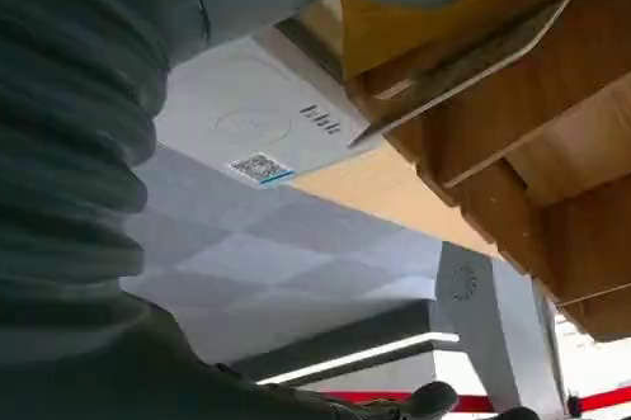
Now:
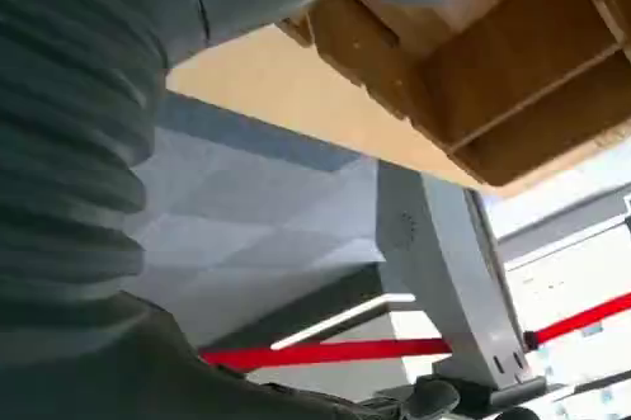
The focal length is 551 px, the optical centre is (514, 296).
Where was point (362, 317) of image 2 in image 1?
[404, 352]
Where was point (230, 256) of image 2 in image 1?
[292, 278]
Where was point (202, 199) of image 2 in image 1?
[276, 224]
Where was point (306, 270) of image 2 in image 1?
[360, 299]
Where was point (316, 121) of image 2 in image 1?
[417, 217]
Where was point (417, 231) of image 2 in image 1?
[477, 287]
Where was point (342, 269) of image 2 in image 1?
[393, 302]
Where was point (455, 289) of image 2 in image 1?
[507, 350]
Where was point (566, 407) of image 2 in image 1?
out of view
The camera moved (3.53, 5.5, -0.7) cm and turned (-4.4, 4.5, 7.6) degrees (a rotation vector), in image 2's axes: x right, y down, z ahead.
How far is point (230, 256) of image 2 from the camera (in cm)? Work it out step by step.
In image 1: (292, 278)
Lens distortion: small
Without the rotation = (292, 278) rotated by (4.4, -4.5, -7.6) degrees = (236, 268)
Shift in y = 268 - 256 = 12 px
Pixels from centre = 268 - 296 = -28 px
Depth = (focal length × move down - pixels from centre × move ahead) / shift = (551 × 5.5 - (-28) × (-0.7)) / 12 = (3030.5 - 19.6) / 12 = 3010.9 / 12 = 250.9 cm
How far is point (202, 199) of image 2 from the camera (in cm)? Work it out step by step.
In image 1: (276, 224)
Lens distortion: small
Without the rotation = (276, 224) rotated by (4.4, -4.5, -7.6) degrees = (209, 214)
Shift in y = 214 - 199 = 15 px
Pixels from centre = 214 - 296 = -82 px
Depth = (focal length × move down - pixels from centre × move ahead) / shift = (551 × 5.5 - (-82) × (-0.7)) / 15 = (3030.5 - 57.4) / 15 = 2973.1 / 15 = 198.2 cm
